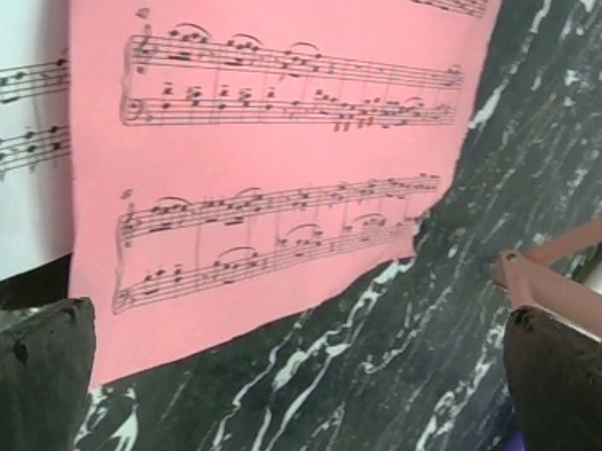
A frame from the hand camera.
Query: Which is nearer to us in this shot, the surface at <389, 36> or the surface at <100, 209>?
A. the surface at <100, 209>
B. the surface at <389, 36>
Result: A
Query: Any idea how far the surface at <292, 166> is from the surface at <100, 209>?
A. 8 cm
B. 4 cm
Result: A
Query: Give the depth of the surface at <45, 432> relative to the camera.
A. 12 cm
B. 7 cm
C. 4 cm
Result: A
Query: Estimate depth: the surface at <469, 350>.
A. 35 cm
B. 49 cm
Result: B
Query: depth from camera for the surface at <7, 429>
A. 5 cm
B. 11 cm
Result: B
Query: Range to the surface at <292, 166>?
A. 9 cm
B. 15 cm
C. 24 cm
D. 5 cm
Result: C
